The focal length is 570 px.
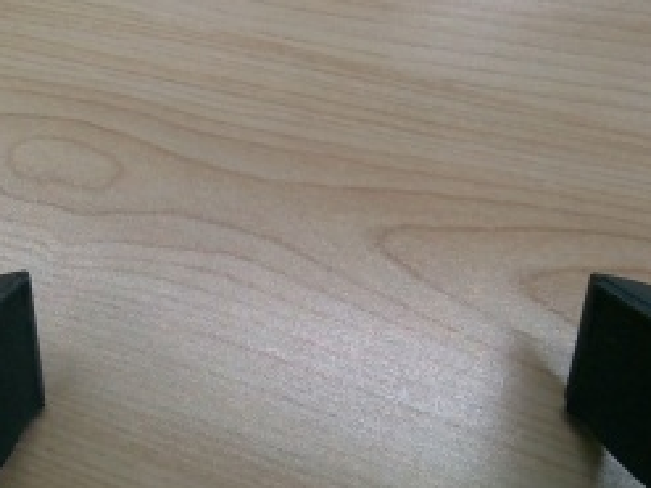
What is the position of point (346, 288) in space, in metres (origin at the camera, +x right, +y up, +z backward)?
(0.003, -0.008, -0.107)

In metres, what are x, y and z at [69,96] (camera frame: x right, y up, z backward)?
(-0.057, 0.033, -0.122)

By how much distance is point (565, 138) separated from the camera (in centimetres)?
13.0

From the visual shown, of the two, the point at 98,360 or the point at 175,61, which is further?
the point at 175,61

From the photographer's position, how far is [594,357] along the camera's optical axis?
0.282 feet

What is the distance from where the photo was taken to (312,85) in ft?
0.429

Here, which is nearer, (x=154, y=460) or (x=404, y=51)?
(x=154, y=460)

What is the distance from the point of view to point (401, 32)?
0.141 metres

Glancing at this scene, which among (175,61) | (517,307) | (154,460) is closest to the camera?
(154,460)

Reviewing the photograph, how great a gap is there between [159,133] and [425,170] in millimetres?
56

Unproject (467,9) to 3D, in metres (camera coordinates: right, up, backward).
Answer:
(0.034, 0.057, -0.148)

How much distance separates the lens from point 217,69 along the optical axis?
0.130 metres

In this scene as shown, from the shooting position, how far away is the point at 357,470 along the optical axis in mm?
92

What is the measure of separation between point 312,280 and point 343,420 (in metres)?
0.026

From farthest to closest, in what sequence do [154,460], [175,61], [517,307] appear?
[175,61], [517,307], [154,460]

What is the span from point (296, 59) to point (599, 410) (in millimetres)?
94

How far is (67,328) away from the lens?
97 millimetres

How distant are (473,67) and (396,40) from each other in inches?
0.73

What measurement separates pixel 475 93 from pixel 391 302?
56 mm

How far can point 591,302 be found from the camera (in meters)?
0.086

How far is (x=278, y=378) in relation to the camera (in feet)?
0.319

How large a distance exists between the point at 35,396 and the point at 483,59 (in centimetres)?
11.9
